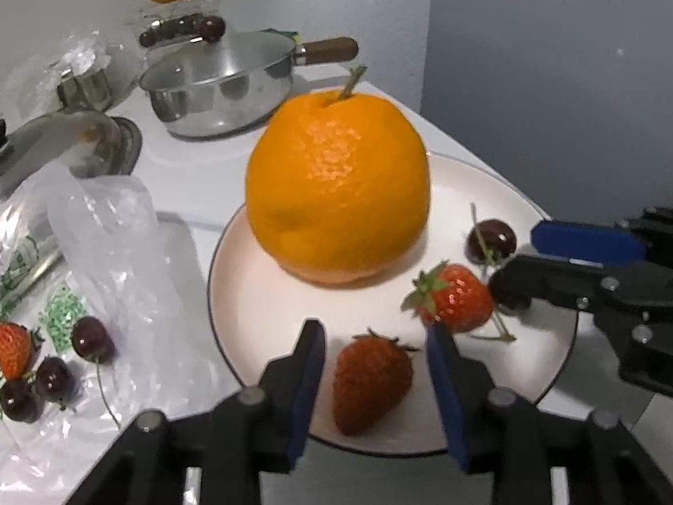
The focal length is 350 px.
Answer farther or closer: relative to the camera, which way must the steel pot @ x=205, y=90 move to reach the plastic bag @ x=122, y=275?
closer
Vertically in the frame, which direction is the orange @ x=338, y=193 from the steel pot @ x=205, y=90: down or up?
down
Is the orange @ x=338, y=193 to the left or right of the steel pot @ x=205, y=90 in the image?
right
Getting the orange @ x=338, y=193 to the plastic bag @ x=122, y=275 means moving it which way on screen, right or left?
left
